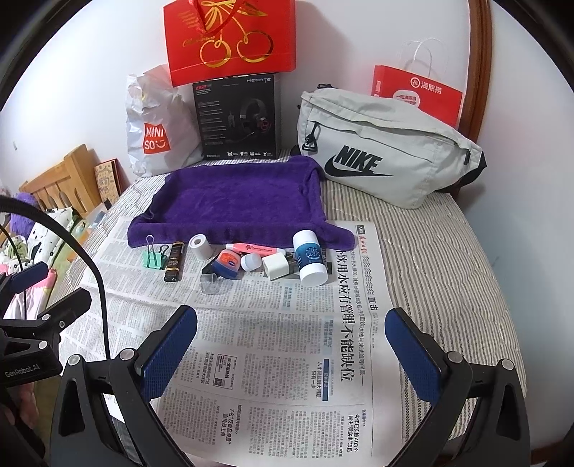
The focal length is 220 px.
depth margin point x=216, y=198 over point x=275, y=248 ... 4.1 inches
camera depth of point x=353, y=369 ... 8.4 inches
point x=417, y=291 distance from viewpoint ... 11.1 inches
distance between point x=139, y=262 and point x=417, y=291 ... 17.9 inches
line length point x=395, y=410 to point x=353, y=369 ... 2.9 inches
distance point x=216, y=198 to point x=398, y=272 ... 14.4 inches
point x=398, y=272 depth estimate ... 12.0 inches
